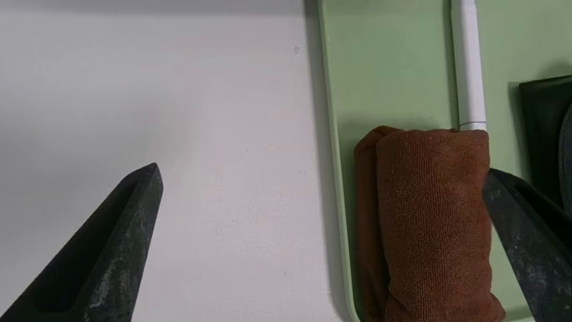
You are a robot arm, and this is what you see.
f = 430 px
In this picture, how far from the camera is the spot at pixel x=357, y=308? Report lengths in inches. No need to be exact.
Looks like 11 in.
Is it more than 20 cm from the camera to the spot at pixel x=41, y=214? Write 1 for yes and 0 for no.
1
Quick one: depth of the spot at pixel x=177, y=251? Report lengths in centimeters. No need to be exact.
That's 26 cm.
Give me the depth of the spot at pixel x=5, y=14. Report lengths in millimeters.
Estimated at 253 mm.
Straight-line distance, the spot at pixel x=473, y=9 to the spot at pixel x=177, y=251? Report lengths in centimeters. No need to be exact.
It comes to 27 cm.
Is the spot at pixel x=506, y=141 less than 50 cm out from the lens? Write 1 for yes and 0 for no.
1
